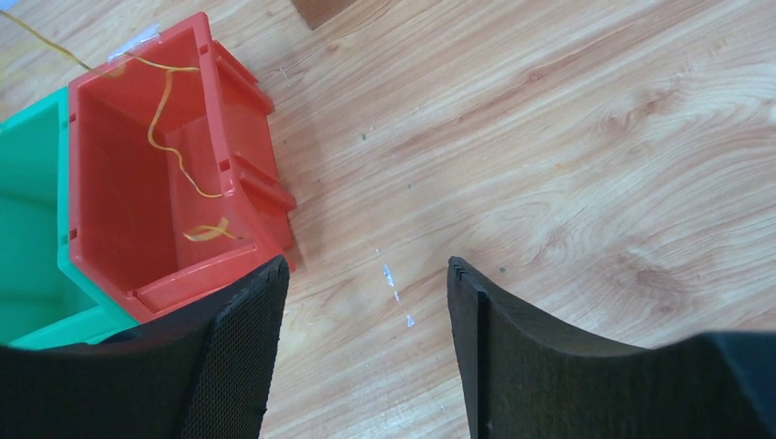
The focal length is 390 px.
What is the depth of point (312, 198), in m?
0.290
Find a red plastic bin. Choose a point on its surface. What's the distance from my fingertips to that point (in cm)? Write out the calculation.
Where the fingertips would meet: pixel (368, 269), depth ~ 14.9 cm
Red plastic bin: pixel (138, 205), depth ~ 29.2 cm
Forward = object depth - fingertip depth = 29.2 - 14.9 = 14.3 cm
Right of the fingertips ~ -17.8 cm
Down from the fingertips ~ -2.8 cm
Total distance = sqrt(forward**2 + right**2 + down**2) = sqrt(14.3**2 + (-17.8)**2 + (-2.8)**2) = 23.0 cm
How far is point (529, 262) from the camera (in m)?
0.233
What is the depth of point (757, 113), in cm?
21.7
